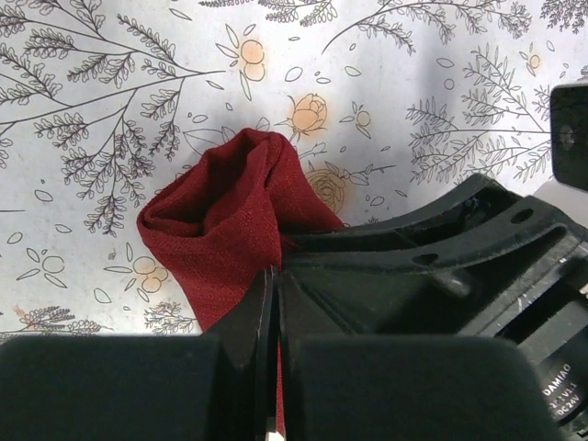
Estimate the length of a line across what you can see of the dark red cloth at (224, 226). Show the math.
Physical span ≈ 6.6 cm
Endpoints: (168, 269), (300, 169)
Span in the image = √((300 − 168)² + (269 − 169)²) = 166 px
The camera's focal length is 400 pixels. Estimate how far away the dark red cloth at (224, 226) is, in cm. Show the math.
Depth = focal length × physical span ÷ span in the image = 400 × 6.6 ÷ 166 = 15.9 cm
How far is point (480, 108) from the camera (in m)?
0.222
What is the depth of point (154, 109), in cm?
16.7
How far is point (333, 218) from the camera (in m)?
0.180
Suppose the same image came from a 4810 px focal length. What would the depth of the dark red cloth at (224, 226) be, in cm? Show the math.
Depth = focal length × physical span ÷ span in the image = 4810 × 6.6 ÷ 166 = 191.2 cm
